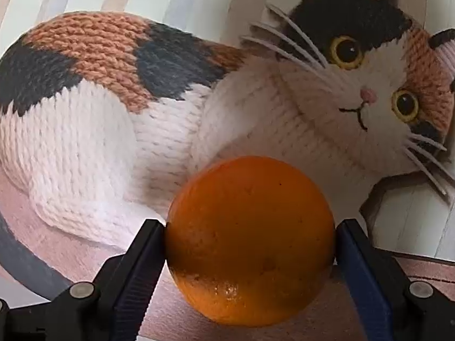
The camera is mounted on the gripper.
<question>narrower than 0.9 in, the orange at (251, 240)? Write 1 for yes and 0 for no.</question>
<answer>0</answer>
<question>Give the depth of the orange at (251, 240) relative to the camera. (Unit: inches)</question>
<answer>3.8 in</answer>
